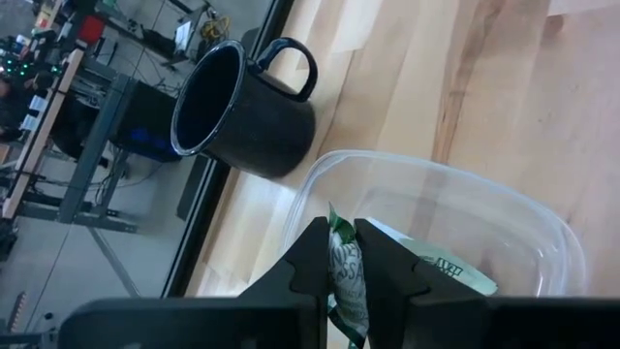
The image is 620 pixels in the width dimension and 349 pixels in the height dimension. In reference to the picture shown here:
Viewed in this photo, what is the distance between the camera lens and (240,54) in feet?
0.759

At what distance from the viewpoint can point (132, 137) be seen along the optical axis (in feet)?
7.107

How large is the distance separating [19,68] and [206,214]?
2793 mm

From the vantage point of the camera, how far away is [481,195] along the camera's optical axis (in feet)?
0.577

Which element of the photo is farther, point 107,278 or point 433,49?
point 107,278

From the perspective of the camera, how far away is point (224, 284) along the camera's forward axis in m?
0.304

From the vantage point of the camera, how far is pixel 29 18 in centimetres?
266.3

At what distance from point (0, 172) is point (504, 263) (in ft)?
9.303

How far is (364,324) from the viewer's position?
0.087 m

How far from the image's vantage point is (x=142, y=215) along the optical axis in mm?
2516

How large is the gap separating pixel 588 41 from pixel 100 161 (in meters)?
2.994

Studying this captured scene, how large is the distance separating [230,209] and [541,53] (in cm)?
29.1

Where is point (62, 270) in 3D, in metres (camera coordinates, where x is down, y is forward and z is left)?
(0.992, 3.290, 2.655)

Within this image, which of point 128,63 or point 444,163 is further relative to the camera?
point 128,63

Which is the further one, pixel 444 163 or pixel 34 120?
pixel 34 120

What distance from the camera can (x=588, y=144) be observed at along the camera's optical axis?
15.1 centimetres

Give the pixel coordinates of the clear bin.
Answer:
(437, 223)

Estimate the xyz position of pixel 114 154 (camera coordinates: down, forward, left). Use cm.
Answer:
(-18.3, 249.8, 158.9)
